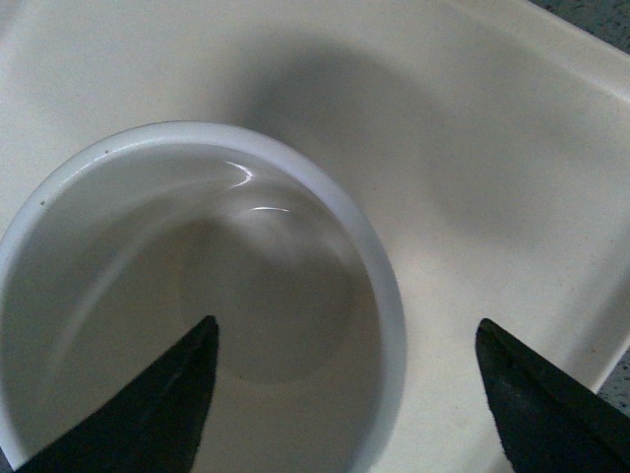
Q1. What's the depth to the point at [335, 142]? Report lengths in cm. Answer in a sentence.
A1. The estimated depth of the point at [335, 142] from the camera is 16.7 cm.

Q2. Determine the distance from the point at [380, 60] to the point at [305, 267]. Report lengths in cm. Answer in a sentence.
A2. Taking depth into account, the point at [380, 60] and the point at [305, 267] are 9.4 cm apart.

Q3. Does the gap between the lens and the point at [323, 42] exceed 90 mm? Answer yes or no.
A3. Yes.

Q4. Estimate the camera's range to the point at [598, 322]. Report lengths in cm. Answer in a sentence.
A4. Looking through the camera, the point at [598, 322] is about 15.5 cm away.

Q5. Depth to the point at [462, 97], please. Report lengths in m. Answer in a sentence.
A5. From the lens, the point at [462, 97] is about 0.164 m away.

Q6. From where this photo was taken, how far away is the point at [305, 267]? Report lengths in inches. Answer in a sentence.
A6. The point at [305, 267] lies at roughly 6.5 in from the camera.

